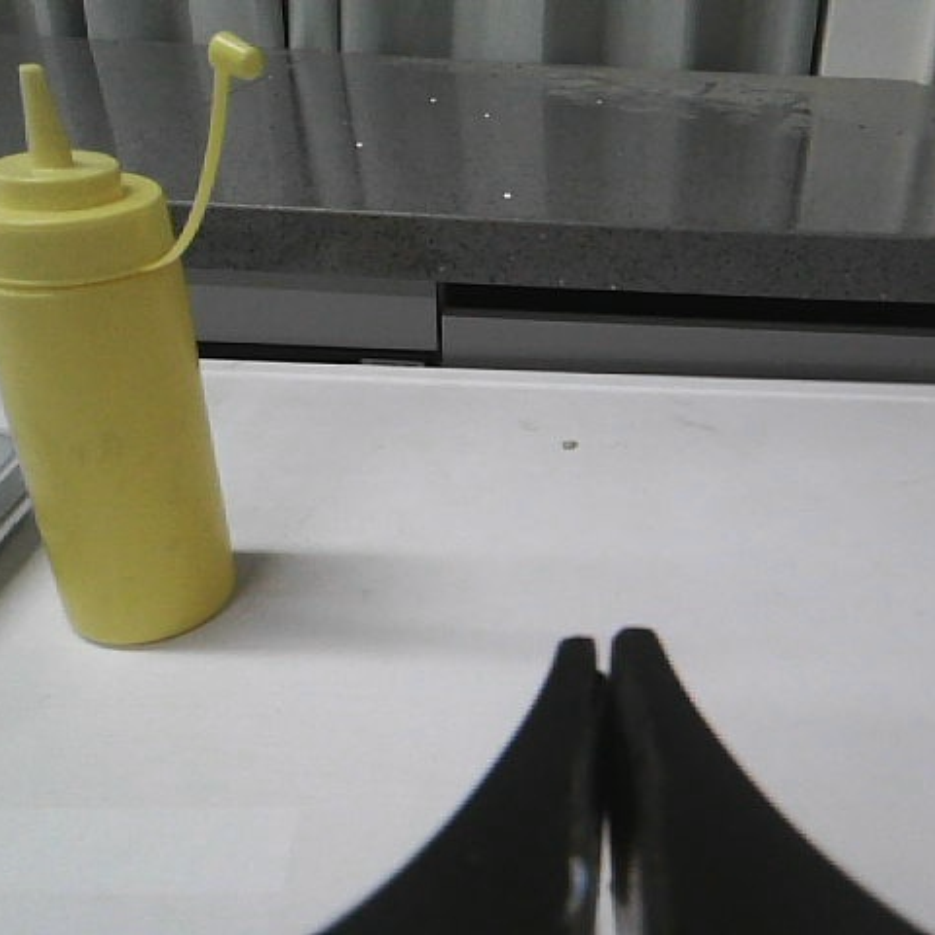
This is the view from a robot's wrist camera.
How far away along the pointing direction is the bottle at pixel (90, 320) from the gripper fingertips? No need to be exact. 19cm
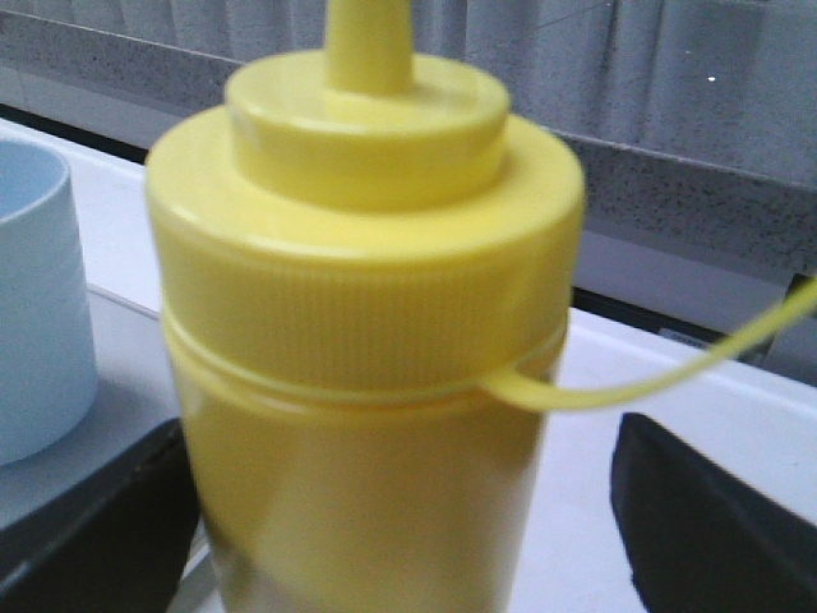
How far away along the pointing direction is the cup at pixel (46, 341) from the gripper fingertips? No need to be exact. 6cm
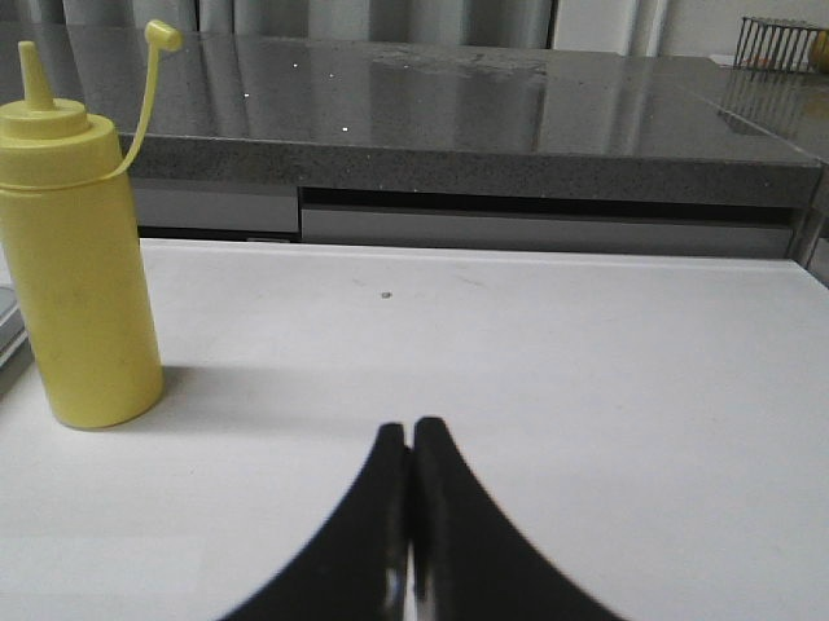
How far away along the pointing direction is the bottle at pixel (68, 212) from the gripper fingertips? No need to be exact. 19cm
